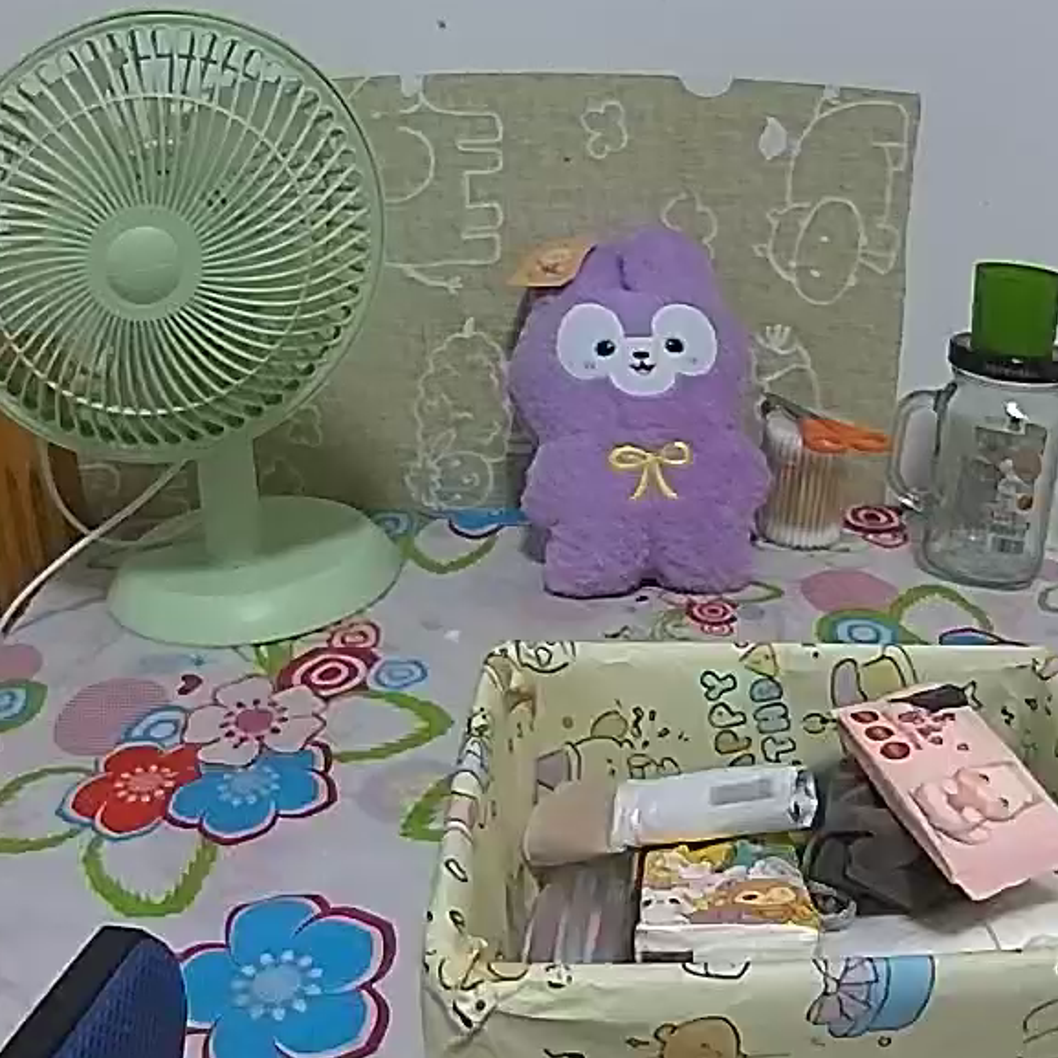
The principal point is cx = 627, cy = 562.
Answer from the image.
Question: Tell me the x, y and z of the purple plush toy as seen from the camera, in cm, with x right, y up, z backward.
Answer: (-0.5, 9.6, -60.4)

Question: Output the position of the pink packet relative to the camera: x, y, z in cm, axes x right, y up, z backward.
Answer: (9.0, -4.9, -29.8)

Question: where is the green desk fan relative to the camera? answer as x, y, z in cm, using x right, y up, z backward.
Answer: (-20.6, 13.3, -44.4)

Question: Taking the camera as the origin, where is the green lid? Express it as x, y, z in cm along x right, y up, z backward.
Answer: (20.5, 16.6, -58.3)

